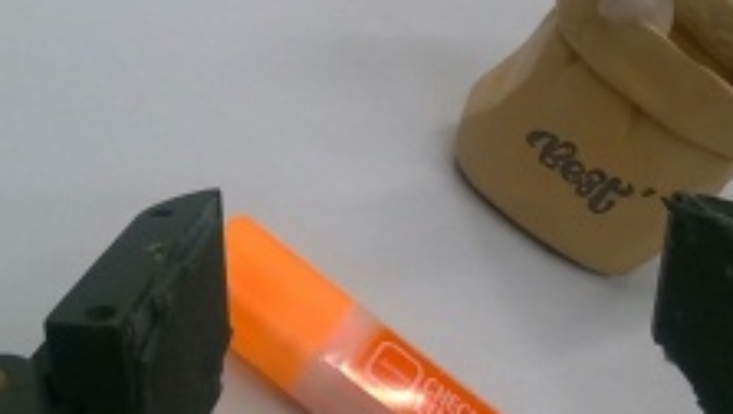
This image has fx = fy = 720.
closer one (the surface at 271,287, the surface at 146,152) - The surface at 271,287
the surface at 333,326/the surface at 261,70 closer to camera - The surface at 333,326
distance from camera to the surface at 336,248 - 20.0 centimetres
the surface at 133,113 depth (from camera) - 20.5 centimetres
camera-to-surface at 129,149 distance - 19.6 centimetres
